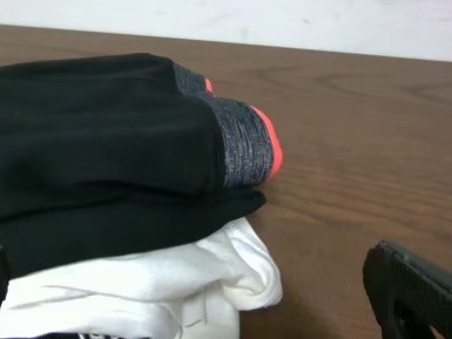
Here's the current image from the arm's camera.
Cutting the print down the middle and keeping only the right piece, would you still have most of the black cloth at (60, 155)? -> no
Should the camera swing right or left to bring the black cloth at (60, 155) toward the centre of the view? -> left
